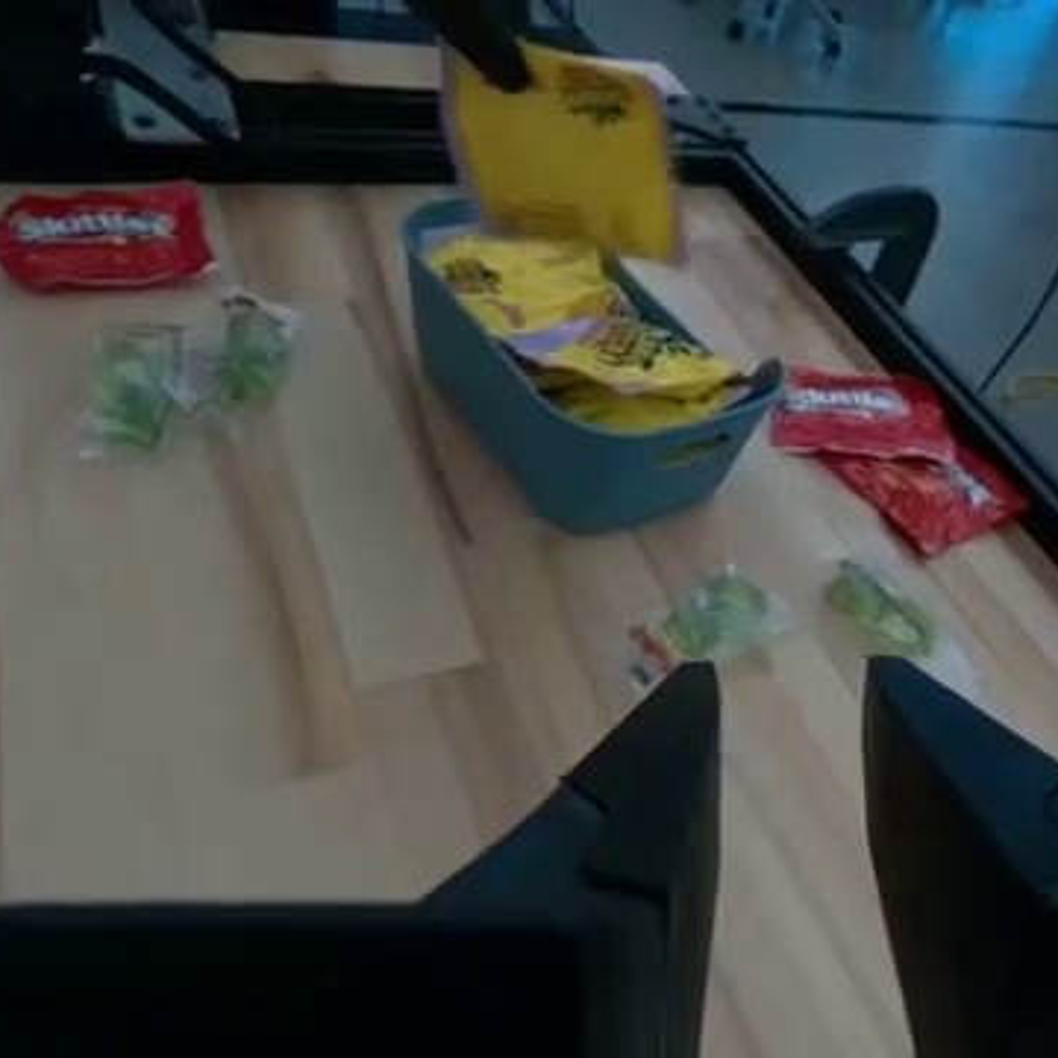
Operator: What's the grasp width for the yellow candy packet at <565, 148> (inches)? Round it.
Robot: 3 inches or so.
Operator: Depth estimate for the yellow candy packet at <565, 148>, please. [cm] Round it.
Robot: I'd say 28 centimetres.
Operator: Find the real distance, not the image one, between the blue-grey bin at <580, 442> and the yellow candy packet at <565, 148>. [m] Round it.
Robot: Best guess: 0.09 metres.
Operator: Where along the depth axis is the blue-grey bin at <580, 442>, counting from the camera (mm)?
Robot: Depth: 318 millimetres.
